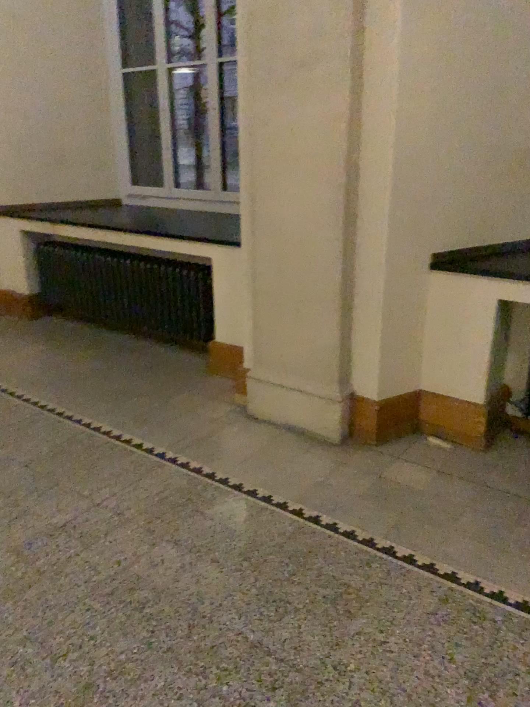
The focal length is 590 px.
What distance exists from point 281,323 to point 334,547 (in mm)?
1206

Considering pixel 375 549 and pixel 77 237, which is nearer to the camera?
pixel 375 549

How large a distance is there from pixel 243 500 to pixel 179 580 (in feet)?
1.77

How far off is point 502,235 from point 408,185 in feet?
2.37

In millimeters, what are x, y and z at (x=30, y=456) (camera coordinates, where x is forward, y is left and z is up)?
(2932, 1164, -548)

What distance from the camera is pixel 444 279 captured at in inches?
112

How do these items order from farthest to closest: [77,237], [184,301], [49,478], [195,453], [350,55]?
[77,237] > [184,301] > [195,453] > [49,478] > [350,55]

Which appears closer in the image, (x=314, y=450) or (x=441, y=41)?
(x=441, y=41)

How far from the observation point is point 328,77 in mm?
2525

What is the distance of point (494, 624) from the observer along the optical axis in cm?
189

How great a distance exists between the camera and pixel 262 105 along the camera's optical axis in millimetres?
2836

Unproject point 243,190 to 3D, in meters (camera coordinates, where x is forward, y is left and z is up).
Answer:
(3.09, 0.11, 0.81)

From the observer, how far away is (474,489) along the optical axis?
8.55ft

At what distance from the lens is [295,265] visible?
9.51 feet

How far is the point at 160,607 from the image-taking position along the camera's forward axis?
6.47ft

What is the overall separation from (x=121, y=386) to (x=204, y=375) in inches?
21.1

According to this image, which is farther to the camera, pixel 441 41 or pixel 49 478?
pixel 49 478

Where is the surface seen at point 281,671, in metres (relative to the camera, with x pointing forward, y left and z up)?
(1.73, -0.05, -0.96)

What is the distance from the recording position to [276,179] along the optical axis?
2.86 metres

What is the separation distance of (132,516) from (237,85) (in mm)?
2145

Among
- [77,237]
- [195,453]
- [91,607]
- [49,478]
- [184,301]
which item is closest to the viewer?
[91,607]

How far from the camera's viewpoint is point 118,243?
14.0ft

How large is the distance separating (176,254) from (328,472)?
6.24ft
